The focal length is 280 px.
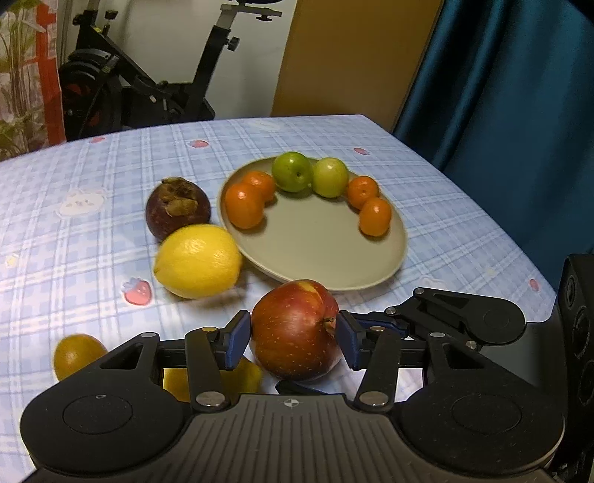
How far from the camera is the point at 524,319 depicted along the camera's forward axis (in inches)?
4.95

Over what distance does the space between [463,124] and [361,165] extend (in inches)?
13.17

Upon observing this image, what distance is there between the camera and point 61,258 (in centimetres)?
19.6

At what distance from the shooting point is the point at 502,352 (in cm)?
11.7

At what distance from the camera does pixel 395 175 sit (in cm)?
42.3

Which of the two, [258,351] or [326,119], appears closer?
[258,351]

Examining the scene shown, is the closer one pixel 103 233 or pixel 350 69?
pixel 103 233

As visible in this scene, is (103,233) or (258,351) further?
(103,233)

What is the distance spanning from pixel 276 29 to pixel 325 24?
67.9cm

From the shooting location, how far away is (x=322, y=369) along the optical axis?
14.7 cm

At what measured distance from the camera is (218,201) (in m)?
0.25

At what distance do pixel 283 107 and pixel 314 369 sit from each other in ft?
2.10

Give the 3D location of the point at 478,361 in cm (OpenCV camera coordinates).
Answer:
(5.7, 3.4, 6.9)

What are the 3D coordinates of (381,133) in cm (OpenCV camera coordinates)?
(18.8, -25.5, 55.4)

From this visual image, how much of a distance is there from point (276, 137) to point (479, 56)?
0.50m

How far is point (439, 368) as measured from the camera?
0.07 m

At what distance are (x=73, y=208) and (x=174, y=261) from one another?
188 millimetres

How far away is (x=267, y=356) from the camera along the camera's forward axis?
0.467 ft

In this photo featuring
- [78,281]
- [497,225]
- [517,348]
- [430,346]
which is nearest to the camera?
[430,346]

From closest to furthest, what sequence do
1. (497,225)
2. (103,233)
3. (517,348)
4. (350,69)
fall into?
1. (517,348)
2. (103,233)
3. (497,225)
4. (350,69)

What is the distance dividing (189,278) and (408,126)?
0.68 meters

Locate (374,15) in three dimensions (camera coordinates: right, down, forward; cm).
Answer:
(17.7, -52.4, 44.0)

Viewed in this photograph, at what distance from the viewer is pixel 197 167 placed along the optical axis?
32.6cm
